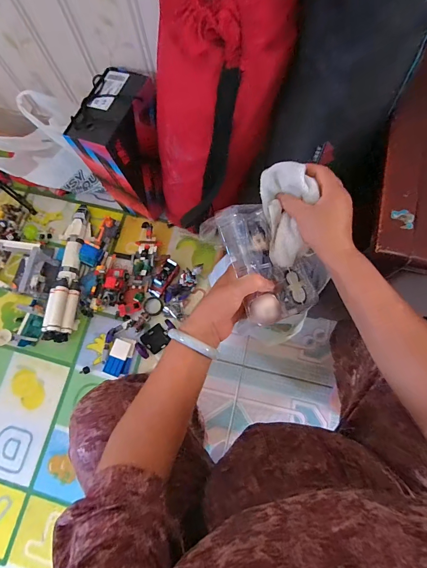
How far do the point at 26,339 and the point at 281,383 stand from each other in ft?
2.341

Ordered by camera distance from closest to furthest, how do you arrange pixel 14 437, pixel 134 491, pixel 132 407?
pixel 134 491 → pixel 132 407 → pixel 14 437

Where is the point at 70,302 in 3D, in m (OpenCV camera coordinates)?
(-0.400, 0.051, 0.863)

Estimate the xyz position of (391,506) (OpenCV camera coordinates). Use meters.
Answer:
(0.150, 0.188, 0.259)

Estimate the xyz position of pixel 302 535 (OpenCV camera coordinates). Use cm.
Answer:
(7.2, 20.5, 25.1)

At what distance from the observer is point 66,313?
85.3 centimetres

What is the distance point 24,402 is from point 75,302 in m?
0.307

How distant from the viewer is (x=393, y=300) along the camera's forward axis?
36.6 centimetres

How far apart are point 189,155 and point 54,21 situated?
420 millimetres

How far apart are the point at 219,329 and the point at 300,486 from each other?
205mm

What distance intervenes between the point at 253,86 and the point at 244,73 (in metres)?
0.032

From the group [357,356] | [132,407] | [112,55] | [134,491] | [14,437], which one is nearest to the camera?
[134,491]

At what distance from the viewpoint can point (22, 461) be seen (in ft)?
2.642

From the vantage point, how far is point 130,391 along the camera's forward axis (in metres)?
0.432

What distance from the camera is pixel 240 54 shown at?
1.367ft

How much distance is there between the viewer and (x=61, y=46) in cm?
72.1

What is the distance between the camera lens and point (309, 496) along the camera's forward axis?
284 mm

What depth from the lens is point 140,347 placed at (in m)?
0.839

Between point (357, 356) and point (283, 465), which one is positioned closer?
point (283, 465)

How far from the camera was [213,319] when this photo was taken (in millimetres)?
402

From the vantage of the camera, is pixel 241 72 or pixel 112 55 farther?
pixel 112 55

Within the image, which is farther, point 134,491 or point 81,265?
point 81,265

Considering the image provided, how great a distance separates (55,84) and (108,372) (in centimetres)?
79.9
